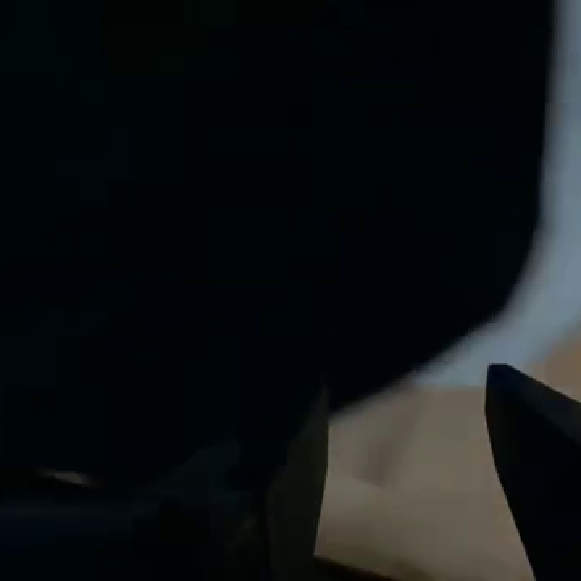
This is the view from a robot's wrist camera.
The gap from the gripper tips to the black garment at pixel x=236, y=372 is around 5 inches.
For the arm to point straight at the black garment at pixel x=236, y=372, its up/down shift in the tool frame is 2 inches down.
